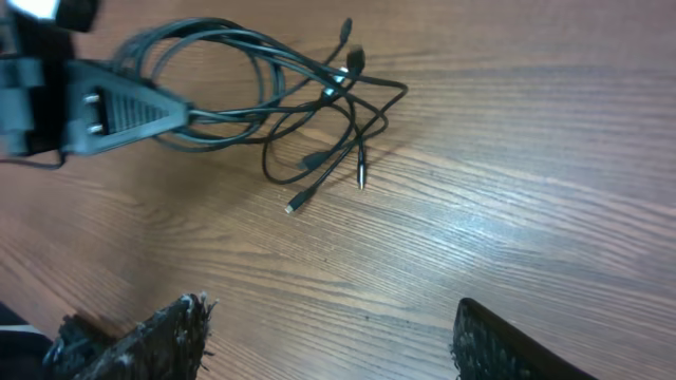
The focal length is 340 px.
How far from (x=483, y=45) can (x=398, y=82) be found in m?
0.098

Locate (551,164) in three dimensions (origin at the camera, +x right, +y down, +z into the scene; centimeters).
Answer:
(21.0, -2.3, 33.0)

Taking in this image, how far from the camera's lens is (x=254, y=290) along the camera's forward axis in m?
0.431

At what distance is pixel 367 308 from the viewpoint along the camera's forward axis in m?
0.374

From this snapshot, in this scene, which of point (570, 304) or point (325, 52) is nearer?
point (570, 304)

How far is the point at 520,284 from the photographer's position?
32.3 centimetres

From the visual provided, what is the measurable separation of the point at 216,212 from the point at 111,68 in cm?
25.6

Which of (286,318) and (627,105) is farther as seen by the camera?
(286,318)

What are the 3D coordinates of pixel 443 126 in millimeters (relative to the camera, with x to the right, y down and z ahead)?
(119, -68, 376)

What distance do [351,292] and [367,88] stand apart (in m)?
0.243

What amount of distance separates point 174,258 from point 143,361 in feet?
1.555

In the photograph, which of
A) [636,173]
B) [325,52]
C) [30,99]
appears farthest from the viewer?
[325,52]

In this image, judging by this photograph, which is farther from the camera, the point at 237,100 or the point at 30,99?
the point at 237,100

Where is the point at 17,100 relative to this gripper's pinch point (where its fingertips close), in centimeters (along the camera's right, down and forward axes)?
(-19.9, -9.0, 11.8)

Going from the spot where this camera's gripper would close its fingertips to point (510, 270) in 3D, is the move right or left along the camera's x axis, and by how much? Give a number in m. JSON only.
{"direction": "right", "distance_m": 0.169}

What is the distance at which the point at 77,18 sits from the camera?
0.240m

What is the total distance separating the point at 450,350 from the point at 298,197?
236mm

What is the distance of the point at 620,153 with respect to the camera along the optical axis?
0.310 m

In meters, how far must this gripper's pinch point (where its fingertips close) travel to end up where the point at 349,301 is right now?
0.303

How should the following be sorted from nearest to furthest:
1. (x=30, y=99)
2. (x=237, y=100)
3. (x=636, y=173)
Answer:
(x=30, y=99), (x=636, y=173), (x=237, y=100)

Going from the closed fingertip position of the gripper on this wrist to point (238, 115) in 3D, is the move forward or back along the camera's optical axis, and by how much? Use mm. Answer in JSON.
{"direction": "forward", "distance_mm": 170}

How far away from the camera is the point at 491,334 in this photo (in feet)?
0.240

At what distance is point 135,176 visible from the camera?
549mm

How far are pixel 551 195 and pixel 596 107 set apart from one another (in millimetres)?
95

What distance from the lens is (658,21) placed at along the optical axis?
317mm

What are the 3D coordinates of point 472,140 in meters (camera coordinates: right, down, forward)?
(0.145, -0.050, 0.361)

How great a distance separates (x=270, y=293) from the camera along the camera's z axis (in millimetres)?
421
